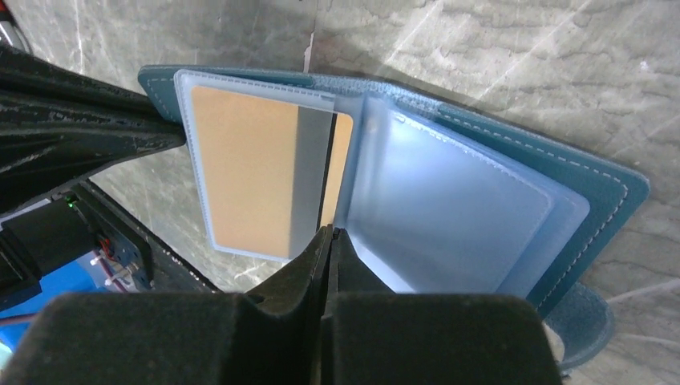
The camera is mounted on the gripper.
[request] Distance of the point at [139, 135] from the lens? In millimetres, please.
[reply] It's about 126 millimetres away.
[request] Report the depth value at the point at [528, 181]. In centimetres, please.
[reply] Estimated at 10.3 centimetres.
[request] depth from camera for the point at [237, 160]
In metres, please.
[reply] 0.133 metres.
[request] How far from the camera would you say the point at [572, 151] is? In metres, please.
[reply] It's 0.094 metres away.
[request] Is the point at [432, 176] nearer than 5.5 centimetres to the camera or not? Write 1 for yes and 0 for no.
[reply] 0
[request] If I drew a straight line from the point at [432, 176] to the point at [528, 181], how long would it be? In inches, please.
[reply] It comes to 1.2 inches.
